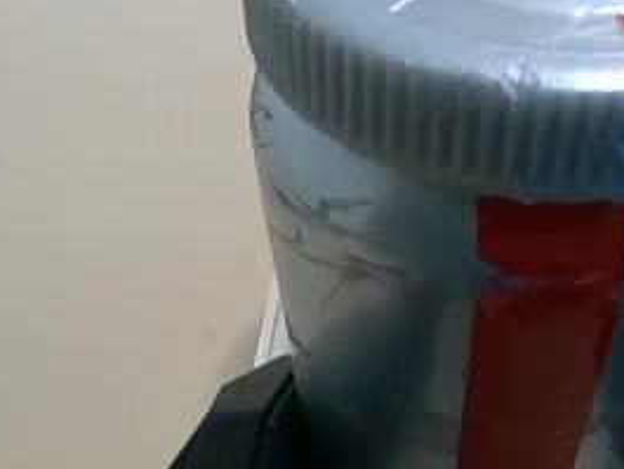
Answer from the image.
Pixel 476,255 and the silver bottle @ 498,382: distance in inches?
0.6 inches.
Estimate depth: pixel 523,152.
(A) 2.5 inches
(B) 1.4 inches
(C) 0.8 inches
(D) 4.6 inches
A
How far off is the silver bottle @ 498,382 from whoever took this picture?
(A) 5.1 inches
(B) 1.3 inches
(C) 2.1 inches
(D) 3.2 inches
D
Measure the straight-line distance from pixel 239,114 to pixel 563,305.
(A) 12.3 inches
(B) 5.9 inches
A
